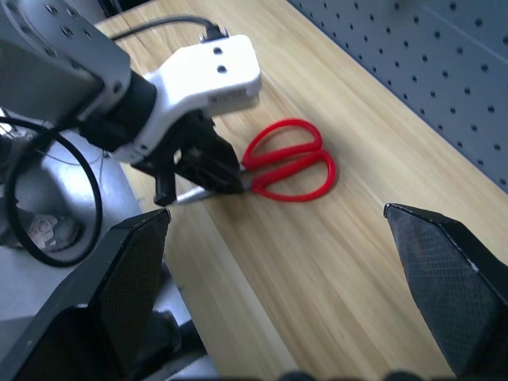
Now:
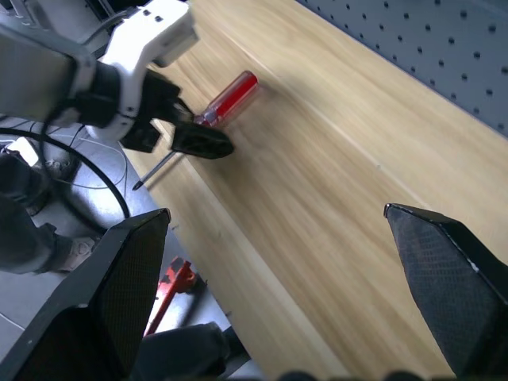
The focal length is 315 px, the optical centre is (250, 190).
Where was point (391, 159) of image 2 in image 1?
[358, 162]
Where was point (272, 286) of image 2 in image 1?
[228, 269]
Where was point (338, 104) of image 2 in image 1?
[316, 104]
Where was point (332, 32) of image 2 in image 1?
[320, 38]
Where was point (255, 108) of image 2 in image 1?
hidden
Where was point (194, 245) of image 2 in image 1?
hidden
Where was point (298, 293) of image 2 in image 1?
[252, 277]
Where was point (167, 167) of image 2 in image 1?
hidden
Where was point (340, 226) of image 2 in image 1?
[302, 218]
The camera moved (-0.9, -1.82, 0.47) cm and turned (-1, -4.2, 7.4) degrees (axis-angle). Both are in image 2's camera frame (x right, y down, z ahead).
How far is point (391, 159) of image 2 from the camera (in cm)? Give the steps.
In image 1: (358, 162)
Lens distortion: small
Corrected for the turn = (358, 162) rotated by (1, 4.2, -7.4) degrees = (380, 140)
Disparity in y = 140 − 159 = -19 px
Pixels from centre = 140 − 190 = -50 px
Depth = (focal length × move down − pixels from centre × move ahead) ÷ disparity = (315 × (-1.82) − (-50) × 0.47) ÷ (-19) = (-573.3 − (-23.5)) ÷ (-19) = -549.8 ÷ (-19) = 28.9 cm
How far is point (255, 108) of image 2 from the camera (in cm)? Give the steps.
In image 1: hidden, so can't triangulate
Depth by eye ≈ 34.4 cm
